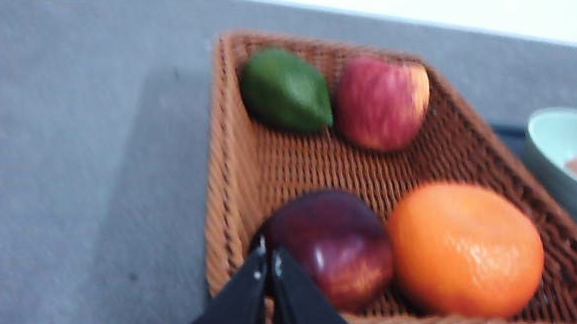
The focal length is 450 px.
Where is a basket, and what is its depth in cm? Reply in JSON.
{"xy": [262, 166], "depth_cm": 33.0}
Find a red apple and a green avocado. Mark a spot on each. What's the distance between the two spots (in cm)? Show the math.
Red apple: pixel (381, 97), depth ~ 33.1 cm
Green avocado: pixel (286, 92), depth ~ 34.3 cm
Offset in the image plane ~ 7.0 cm
Depth offset = 34.3 - 33.1 = 1.2 cm
Distance = sqrt(offset in the image plane**2 + depth offset**2) = sqrt(7.0**2 + 1.2**2) = 7.1 cm
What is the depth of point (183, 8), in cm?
61.2
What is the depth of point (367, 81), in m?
0.336
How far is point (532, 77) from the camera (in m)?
0.630
